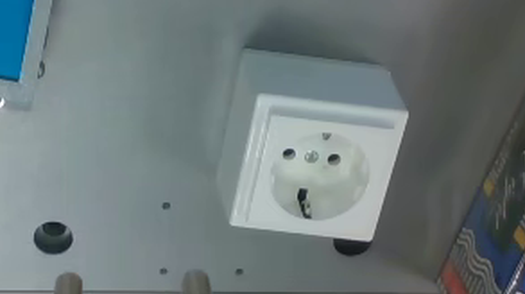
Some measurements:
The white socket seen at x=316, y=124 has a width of 6.9cm.
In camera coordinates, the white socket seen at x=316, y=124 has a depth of 42.2cm.
